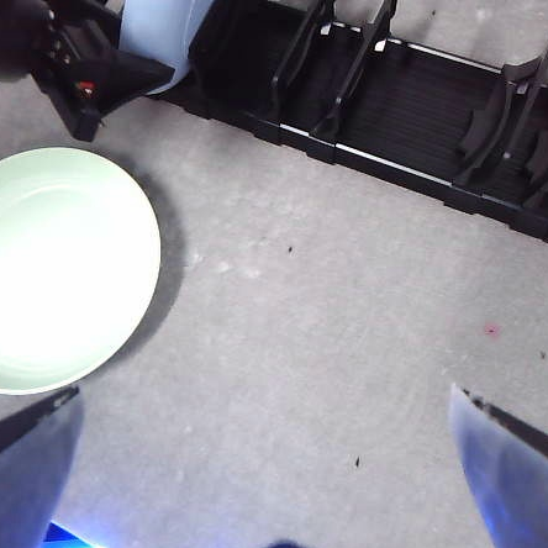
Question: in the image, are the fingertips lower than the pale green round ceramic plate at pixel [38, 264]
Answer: Yes.

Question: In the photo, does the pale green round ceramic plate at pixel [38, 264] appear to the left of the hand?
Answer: Yes.

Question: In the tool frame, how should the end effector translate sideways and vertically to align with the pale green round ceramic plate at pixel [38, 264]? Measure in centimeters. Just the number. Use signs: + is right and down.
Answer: [-19.5, 7.1]

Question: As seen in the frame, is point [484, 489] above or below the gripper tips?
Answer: Below.

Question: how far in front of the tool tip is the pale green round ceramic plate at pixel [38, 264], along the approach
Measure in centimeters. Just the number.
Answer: 32.2

